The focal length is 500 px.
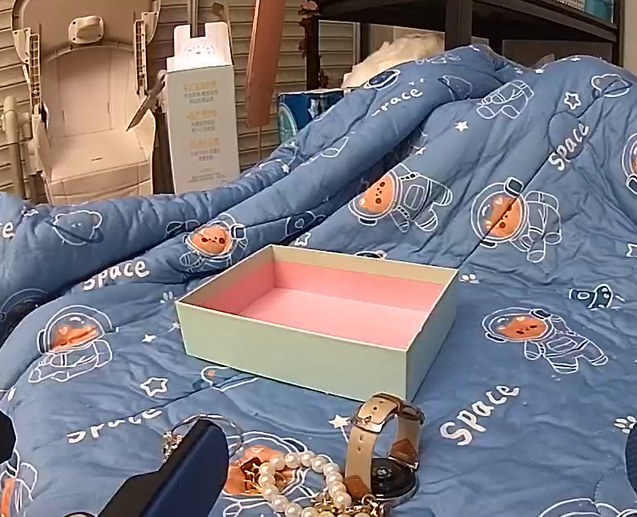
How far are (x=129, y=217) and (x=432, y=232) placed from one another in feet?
1.115

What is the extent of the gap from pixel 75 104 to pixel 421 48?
1070 mm

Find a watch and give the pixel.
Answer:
[382, 440]

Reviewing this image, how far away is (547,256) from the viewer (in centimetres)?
49.9

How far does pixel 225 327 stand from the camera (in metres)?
0.375

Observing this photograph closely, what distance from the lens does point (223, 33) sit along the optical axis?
0.767 meters

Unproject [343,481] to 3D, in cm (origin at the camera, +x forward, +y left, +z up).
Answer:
(25.1, -1.0, -12.1)

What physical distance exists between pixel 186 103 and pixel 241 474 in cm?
63.8

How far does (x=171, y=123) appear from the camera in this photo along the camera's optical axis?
763 millimetres

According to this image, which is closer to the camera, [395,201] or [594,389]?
[594,389]

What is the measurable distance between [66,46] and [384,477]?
1.486m

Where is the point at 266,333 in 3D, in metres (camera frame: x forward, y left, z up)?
(0.356, 0.038, -0.053)

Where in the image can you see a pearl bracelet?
(306, 496)

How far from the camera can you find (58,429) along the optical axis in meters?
0.305

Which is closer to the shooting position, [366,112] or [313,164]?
[313,164]

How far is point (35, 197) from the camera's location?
1286 millimetres

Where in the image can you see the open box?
(322,324)

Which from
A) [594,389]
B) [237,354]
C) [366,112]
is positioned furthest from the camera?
[366,112]

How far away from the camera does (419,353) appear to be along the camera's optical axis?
1.110 ft

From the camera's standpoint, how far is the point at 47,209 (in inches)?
19.82
